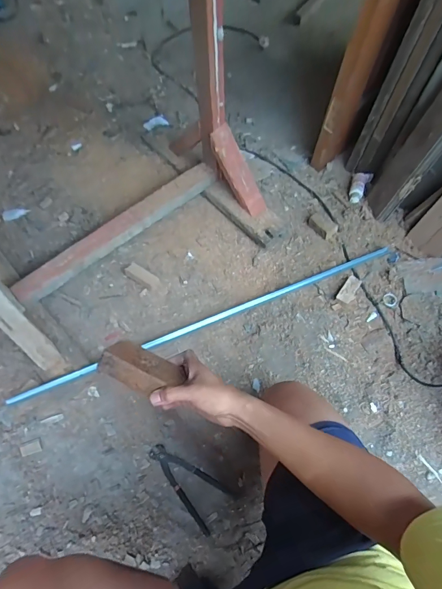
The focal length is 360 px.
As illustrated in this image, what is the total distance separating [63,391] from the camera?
34.25 inches

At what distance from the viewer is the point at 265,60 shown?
60.00 inches

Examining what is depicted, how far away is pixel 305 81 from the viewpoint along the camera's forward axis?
1.444 metres

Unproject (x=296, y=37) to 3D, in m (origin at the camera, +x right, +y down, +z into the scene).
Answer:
(0.310, -1.013, 1.574)

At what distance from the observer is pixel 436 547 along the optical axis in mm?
279

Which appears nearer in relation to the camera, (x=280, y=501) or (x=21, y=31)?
(x=280, y=501)

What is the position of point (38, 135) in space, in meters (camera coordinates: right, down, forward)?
(-0.588, -0.502, 1.284)

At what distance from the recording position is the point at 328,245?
3.507 ft

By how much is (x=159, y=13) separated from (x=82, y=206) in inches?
43.28

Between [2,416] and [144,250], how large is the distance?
1.817ft

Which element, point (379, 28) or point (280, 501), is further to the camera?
point (379, 28)

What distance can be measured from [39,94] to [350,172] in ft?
3.593

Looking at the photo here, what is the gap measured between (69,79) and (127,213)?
2.259 feet

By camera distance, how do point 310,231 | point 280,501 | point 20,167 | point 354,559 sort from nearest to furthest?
1. point 354,559
2. point 280,501
3. point 310,231
4. point 20,167

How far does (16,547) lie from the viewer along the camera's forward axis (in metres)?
0.721

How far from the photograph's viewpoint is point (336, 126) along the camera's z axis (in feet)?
3.699

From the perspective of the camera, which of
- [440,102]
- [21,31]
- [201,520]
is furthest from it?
[21,31]

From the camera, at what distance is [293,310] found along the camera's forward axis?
97.1 centimetres

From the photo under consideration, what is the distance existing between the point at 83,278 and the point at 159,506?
2.039 feet

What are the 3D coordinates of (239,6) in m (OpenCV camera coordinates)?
(0.091, -1.223, 1.729)

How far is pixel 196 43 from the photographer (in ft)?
2.776

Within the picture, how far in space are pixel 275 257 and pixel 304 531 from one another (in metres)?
0.725

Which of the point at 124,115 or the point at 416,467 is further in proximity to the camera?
the point at 124,115
